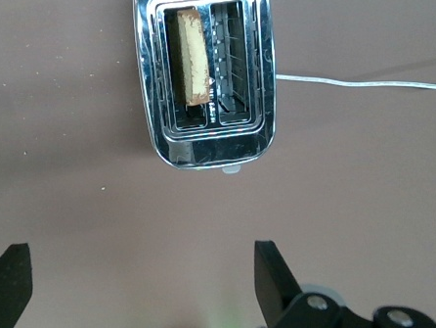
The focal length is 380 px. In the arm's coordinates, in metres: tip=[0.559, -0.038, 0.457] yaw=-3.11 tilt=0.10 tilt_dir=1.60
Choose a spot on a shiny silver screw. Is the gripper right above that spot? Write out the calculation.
Shiny silver screw: pixel (313, 302)
Going straight down, the gripper lands at: (157, 111)
Error right in the image ≈ 0.051 m
Error up in the image ≈ 0.018 m (measured in the arm's xy plane; from this camera angle, the point appears below the landing spot)
Image right, in the arm's axes = (cos(yaw), sin(yaw)) = (cos(-3.11), sin(-3.11)) = (-1.000, -0.032)
Image up, in the arm's axes = (-sin(yaw), cos(yaw)) = (0.032, -1.000)
Move = error right · image right + error up · image up = 0.051 · (-1.000, -0.032) + 0.018 · (0.032, -1.000) = (-0.050, -0.020) m
Goal = tip + move = (0.559, -0.038) + (-0.050, -0.020) = (0.509, -0.058) m
Length of the move = √((-0.050)² + (-0.020)²) = 0.054 m
Lined up (within 0.02 m)? 0.054 ≥ 0.02, so no
